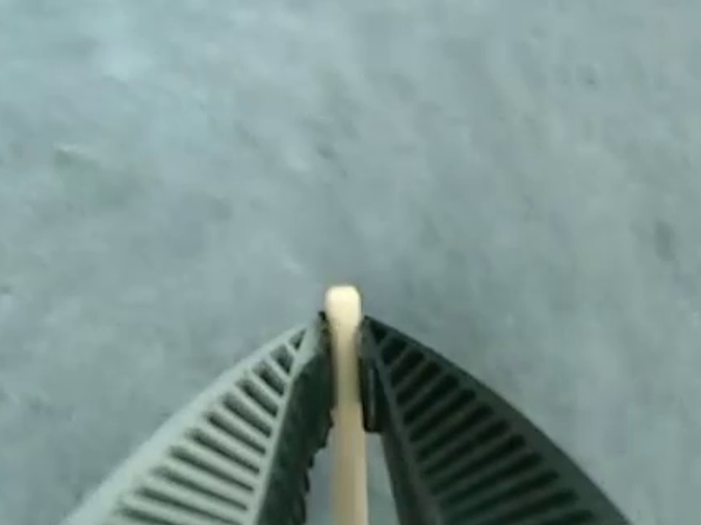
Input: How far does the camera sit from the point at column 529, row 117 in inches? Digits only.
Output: 6.3
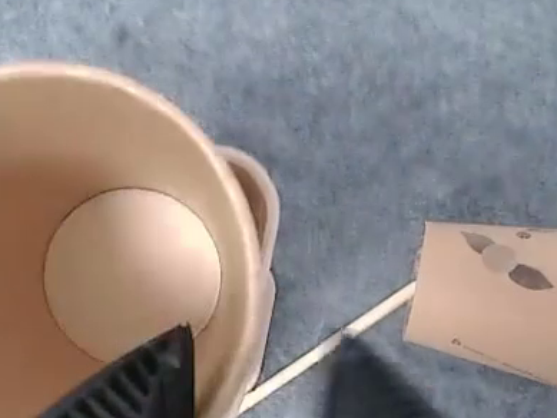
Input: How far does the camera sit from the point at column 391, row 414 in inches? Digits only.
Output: 4.1
